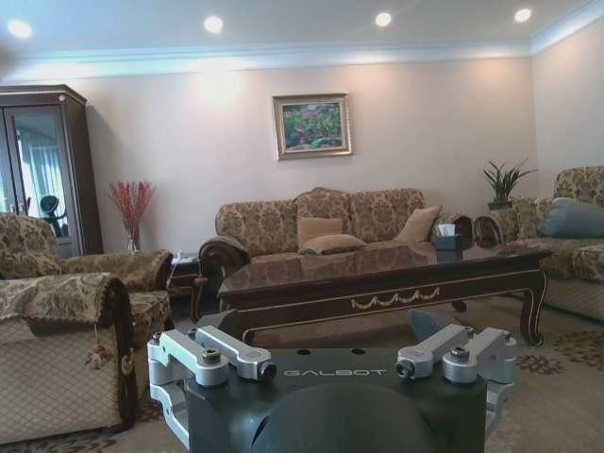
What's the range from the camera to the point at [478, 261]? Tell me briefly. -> Estimated at 185 centimetres.
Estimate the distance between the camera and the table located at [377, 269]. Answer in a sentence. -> It's about 184 centimetres away.
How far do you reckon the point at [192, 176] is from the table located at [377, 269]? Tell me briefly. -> Best guess: 251 centimetres.
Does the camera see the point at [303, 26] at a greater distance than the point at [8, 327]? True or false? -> True.
